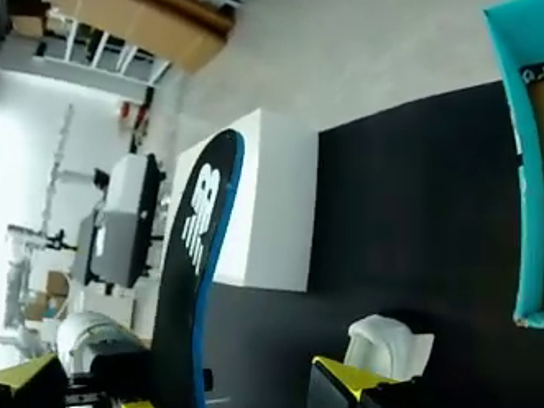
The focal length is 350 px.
Is the spot at column 380, row 331 nearer to the camera than the spot at column 419, row 290, or the other way round?
Options: the spot at column 380, row 331 | the spot at column 419, row 290
the spot at column 380, row 331
Is the spot at column 378, row 13 nearer to the camera than the spot at column 258, row 259, or the other way round?
Options: the spot at column 258, row 259 | the spot at column 378, row 13
the spot at column 258, row 259
Is the spot at column 270, row 390 nearer to the camera than the spot at column 237, row 107, or the other way round?
Options: the spot at column 237, row 107 | the spot at column 270, row 390
the spot at column 270, row 390
Can you tell how far the spot at column 452, row 111 is from the camera?
Options: 45.2 centimetres | 28.6 centimetres
45.2 centimetres
I want to know how far the spot at column 258, row 259 is from the spot at column 452, row 111.
Options: 22.3 centimetres | 38.3 centimetres | 65.6 centimetres | 112.5 centimetres
38.3 centimetres
